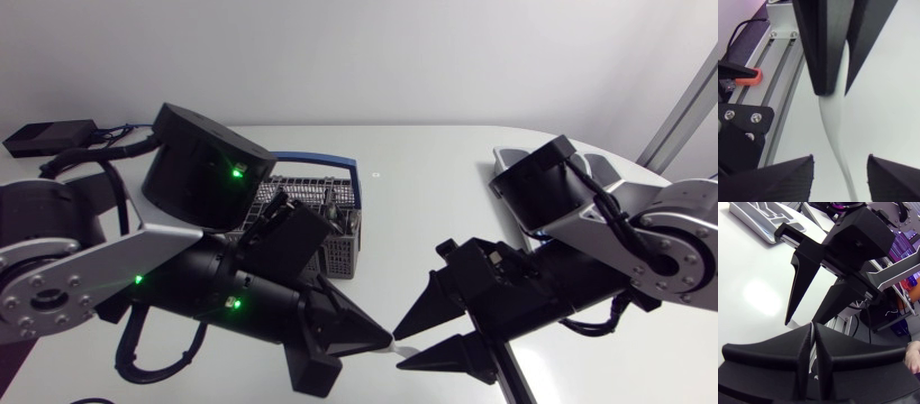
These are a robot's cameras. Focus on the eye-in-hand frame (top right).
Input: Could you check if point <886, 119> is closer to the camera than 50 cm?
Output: yes
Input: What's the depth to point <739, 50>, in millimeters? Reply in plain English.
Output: The camera is separated from point <739, 50> by 1719 mm.
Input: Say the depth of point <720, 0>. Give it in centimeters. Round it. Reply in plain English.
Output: Point <720, 0> sits 149 cm from the camera.
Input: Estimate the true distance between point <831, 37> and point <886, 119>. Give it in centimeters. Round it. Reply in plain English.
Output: Straight-line distance, point <831, 37> to point <886, 119>: 26 cm.
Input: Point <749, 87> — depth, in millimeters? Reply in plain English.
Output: Looking through the camera, point <749, 87> is about 334 mm away.
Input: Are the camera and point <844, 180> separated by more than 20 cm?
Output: yes
